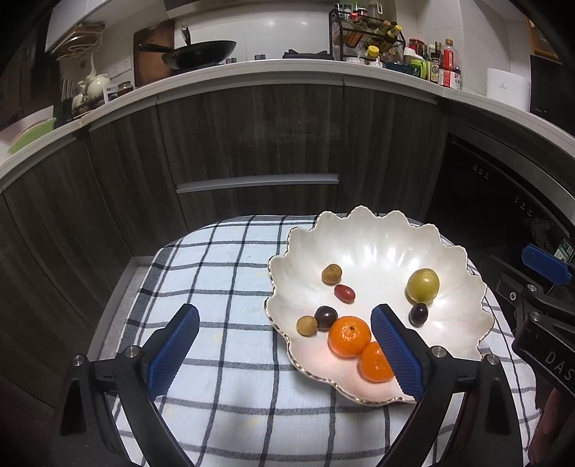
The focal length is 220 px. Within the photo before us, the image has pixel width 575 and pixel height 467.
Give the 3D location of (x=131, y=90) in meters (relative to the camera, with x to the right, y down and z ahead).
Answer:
(-0.858, -0.866, 0.782)

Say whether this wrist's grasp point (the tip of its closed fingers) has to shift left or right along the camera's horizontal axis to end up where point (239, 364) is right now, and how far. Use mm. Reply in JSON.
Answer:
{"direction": "left", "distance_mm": 50}

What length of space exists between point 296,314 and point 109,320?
94.6 cm

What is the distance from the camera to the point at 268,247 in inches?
14.46

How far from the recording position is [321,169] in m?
0.712

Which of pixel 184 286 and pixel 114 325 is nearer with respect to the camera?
pixel 184 286

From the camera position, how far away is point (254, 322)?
26.3 cm

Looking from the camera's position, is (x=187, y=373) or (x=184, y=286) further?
(x=184, y=286)

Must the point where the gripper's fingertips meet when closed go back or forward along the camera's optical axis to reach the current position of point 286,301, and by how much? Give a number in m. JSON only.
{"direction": "forward", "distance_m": 0.113}

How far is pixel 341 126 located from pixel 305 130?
116mm

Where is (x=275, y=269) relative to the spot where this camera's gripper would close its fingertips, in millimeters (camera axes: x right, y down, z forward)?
(-10, -6, 120)

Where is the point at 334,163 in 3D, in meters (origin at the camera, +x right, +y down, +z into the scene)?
(0.168, -0.273, 0.697)

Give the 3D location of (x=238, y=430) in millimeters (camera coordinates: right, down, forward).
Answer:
(-45, 186, 159)

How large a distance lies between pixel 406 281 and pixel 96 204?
3.456ft

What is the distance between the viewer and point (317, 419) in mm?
170

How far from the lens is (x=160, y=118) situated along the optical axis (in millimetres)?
550

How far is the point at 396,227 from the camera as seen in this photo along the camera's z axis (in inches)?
12.49

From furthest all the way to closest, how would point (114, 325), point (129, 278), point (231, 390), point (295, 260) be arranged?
point (129, 278) → point (114, 325) → point (295, 260) → point (231, 390)

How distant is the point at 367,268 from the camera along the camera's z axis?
318 mm

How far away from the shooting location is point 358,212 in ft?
1.084

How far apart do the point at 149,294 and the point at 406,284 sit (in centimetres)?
38.4

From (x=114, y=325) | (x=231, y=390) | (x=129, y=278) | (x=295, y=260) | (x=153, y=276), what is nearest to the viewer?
(x=231, y=390)

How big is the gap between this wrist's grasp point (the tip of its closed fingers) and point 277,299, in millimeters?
101

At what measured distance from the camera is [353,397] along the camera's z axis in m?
0.132

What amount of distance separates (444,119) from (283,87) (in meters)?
0.577

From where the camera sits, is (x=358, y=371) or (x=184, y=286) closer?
(x=358, y=371)

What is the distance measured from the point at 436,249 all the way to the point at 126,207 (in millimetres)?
1030
